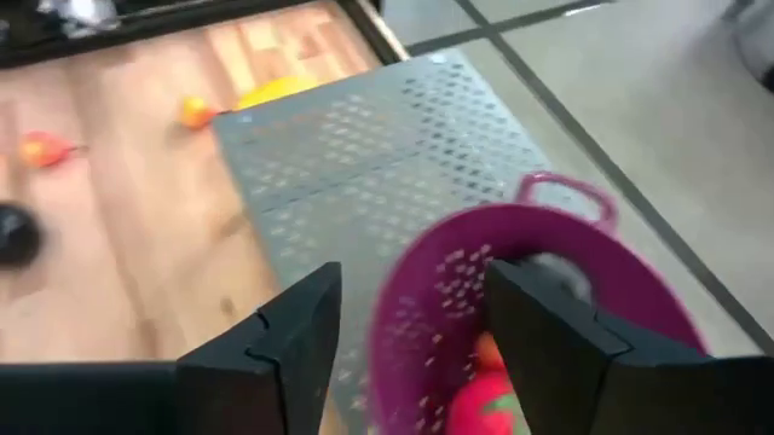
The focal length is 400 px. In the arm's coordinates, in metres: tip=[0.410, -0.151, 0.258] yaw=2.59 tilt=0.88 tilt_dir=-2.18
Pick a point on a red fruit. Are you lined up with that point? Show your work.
Red fruit: at (485, 412)
Spot straight below the gripper: (395, 343)
Gap right in the image ≈ 0.038 m
Gap up in the image ≈ -0.029 m
Image right, in the arm's axes = (cos(yaw), sin(yaw)) = (cos(2.59), sin(2.59)) = (-0.852, 0.524)
Image up, in the arm's axes = (-sin(yaw), cos(yaw)) = (-0.524, -0.852)
Move = gap right × image right + gap up × image up = 0.038 × (-0.852, 0.524) + (-0.029) × (-0.524, -0.852) = (-0.017, 0.045) m
Target = tip + move = (0.410, -0.151) + (-0.017, 0.045) = (0.393, -0.106) m
Length of the move = √((-0.017)² + 0.045²) = 0.048 m
Lined up (within 0.02 m)? 0.048 ≥ 0.02, so no
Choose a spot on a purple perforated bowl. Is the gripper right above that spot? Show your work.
Purple perforated bowl: at (426, 328)
Spot straight below the gripper: (395, 343)
Gap right in the image ≈ 0.019 m
Gap up in the image ≈ 0.014 m
Image right, in the arm's axes = (cos(yaw), sin(yaw)) = (cos(2.59), sin(2.59)) = (-0.852, 0.524)
Image up, in the arm's axes = (-sin(yaw), cos(yaw)) = (-0.524, -0.852)
Move = gap right × image right + gap up × image up = 0.019 × (-0.852, 0.524) + 0.014 × (-0.524, -0.852) = (-0.024, -0.002) m
Target = tip + move = (0.410, -0.151) + (-0.024, -0.002) = (0.386, -0.153) m
Length of the move = √((-0.024)² + (-0.002)²) = 0.024 m
Lined up (within 0.02 m)? 0.024 ≥ 0.02, so no
